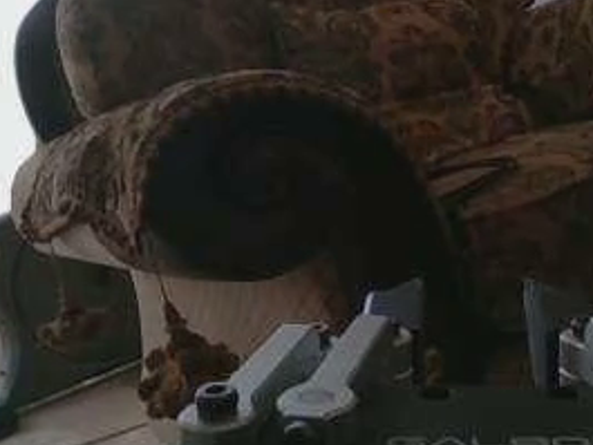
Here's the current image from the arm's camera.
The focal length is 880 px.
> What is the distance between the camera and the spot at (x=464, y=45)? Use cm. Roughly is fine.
156 cm
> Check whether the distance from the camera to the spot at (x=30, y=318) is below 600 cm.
yes
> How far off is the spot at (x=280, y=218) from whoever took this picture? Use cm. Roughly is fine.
93 cm
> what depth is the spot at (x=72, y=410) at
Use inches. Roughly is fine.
95 in
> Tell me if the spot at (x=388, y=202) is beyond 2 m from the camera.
no
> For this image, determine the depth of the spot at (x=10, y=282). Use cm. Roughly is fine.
245 cm
